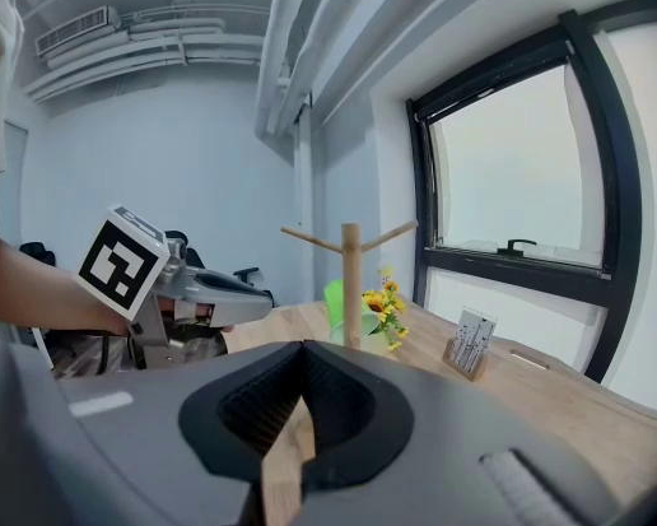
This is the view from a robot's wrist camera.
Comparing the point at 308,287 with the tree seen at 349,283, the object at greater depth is the point at 308,287.
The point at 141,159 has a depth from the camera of 1.19 m.
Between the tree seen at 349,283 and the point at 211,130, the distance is 2.14 m.
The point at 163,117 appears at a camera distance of 1.19 m.
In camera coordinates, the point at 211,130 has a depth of 1.43 m.
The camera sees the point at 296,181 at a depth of 1.53 m.
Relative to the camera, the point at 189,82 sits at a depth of 1.19 m.
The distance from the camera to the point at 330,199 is 1.50 m.
